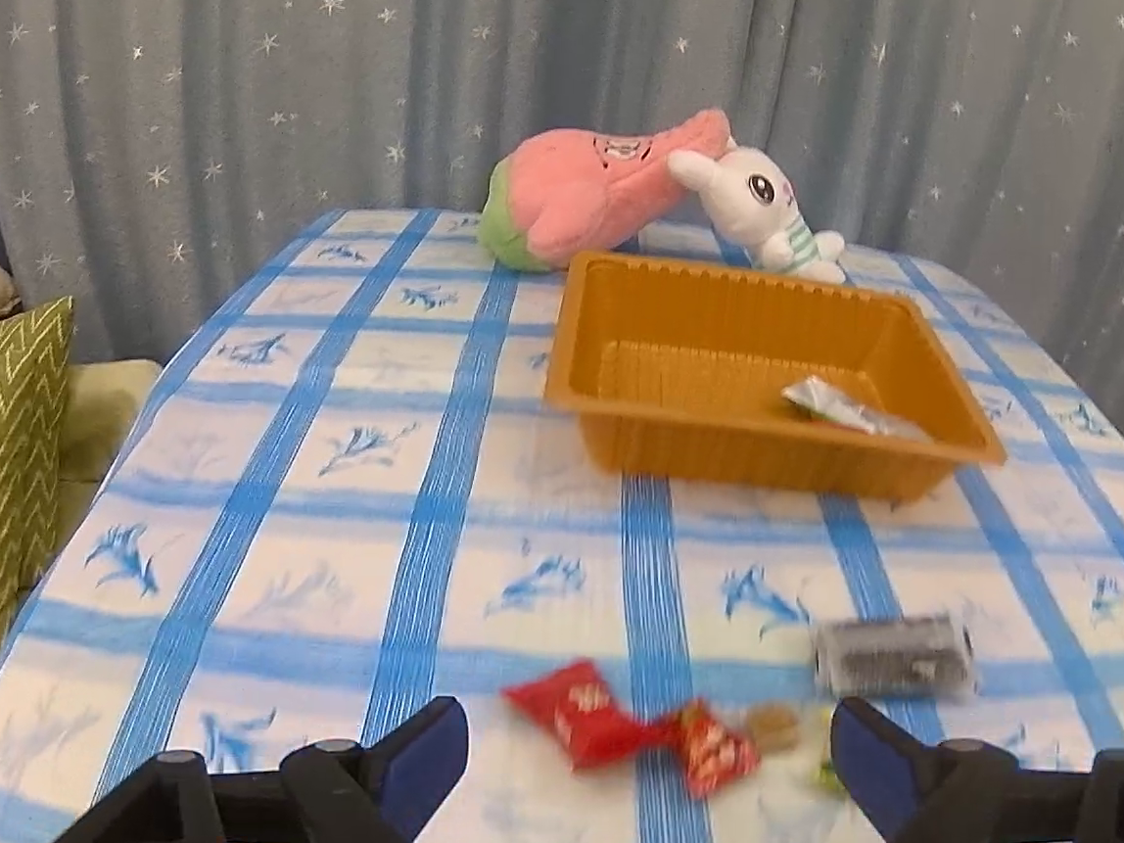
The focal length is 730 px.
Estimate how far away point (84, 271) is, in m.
0.797
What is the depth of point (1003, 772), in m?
0.086
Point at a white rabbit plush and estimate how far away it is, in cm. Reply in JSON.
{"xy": [749, 201], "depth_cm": 58.0}
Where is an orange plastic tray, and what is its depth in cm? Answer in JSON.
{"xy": [673, 360], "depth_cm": 53.6}
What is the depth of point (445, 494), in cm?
40.1
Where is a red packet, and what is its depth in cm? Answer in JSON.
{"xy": [711, 749], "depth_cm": 27.8}
